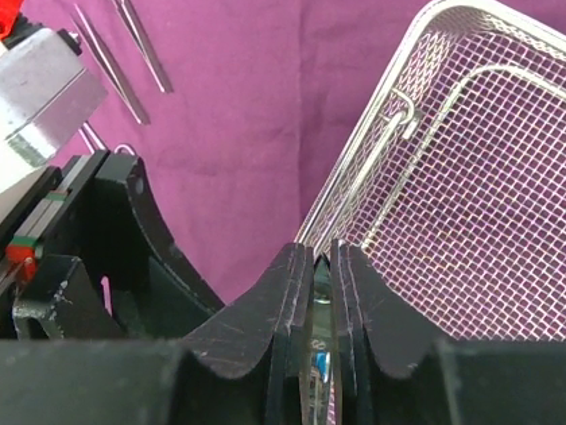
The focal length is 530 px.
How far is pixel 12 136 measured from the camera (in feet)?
0.41

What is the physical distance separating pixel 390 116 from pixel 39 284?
7.14 inches

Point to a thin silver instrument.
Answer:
[321,378]

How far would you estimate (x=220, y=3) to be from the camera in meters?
0.38

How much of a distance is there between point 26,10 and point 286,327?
1.749 feet

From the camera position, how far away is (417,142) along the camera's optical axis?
12.69 inches

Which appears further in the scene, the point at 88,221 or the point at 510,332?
the point at 510,332

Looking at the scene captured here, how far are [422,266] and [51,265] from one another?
0.24 m

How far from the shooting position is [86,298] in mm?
166

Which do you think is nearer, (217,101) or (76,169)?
(76,169)

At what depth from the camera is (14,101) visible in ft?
0.40

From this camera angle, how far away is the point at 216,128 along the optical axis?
40.8 centimetres

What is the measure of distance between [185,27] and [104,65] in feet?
0.32

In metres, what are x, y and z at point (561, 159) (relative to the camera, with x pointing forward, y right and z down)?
(0.278, 0.153, -0.029)

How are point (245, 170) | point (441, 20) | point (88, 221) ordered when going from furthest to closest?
point (245, 170) → point (441, 20) → point (88, 221)

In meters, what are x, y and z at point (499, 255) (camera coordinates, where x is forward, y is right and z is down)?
(0.307, 0.128, 0.026)

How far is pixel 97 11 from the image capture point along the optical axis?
45.6 cm

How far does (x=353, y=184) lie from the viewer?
0.927 feet
